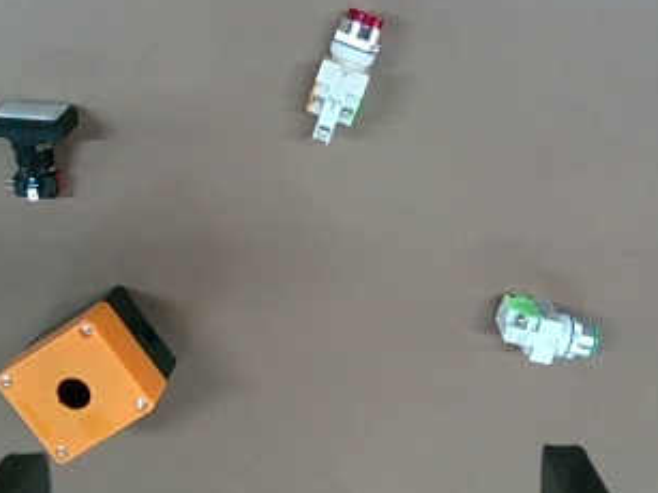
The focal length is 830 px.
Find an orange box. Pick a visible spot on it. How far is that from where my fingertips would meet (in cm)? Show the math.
Where the fingertips would meet: at (301, 469), depth ≈ 16.4 cm
Orange box: at (97, 371), depth ≈ 51.0 cm
Ahead = object depth − fingertip depth = 51.0 − 16.4 = 34.6 cm
Right of the fingertips ≈ -14.7 cm
Down from the fingertips ≈ 7.1 cm
Distance = √(ahead² + right² + down²) = √(34.6² + (-14.7)² + 7.1²) = 38.3 cm
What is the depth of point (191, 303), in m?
0.569
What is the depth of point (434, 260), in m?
0.557
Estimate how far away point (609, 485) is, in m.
0.588
